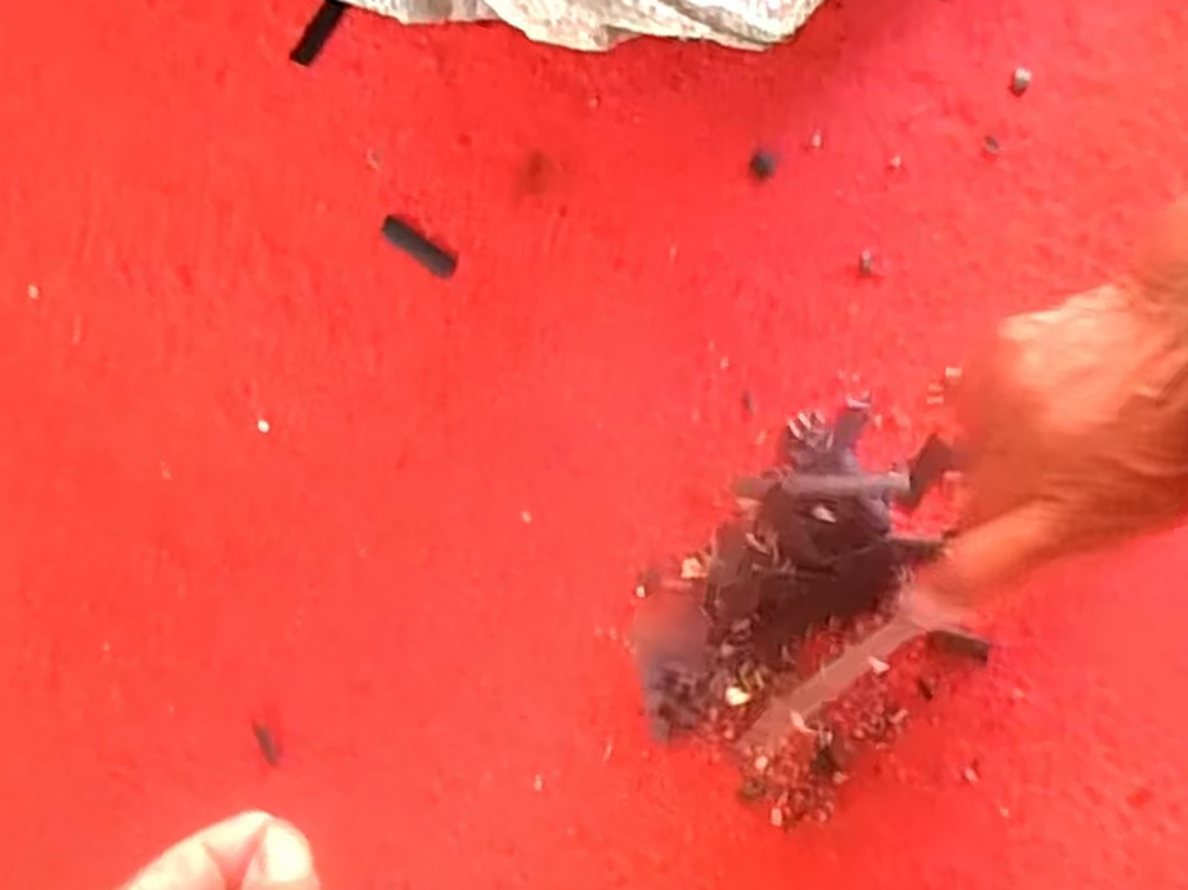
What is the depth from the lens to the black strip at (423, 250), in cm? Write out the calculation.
Edge pixels: (383, 221), (455, 272)
Actual span parallel to the image plane ≈ 3.2 cm
Span in the image = √((455 - 383)² + (272 - 221)²) = 88 px
Focal length ≈ 1100 px
Depth = focal length · actual span / span in the image = 1100 · 3.2 / 88 = 40.0 cm
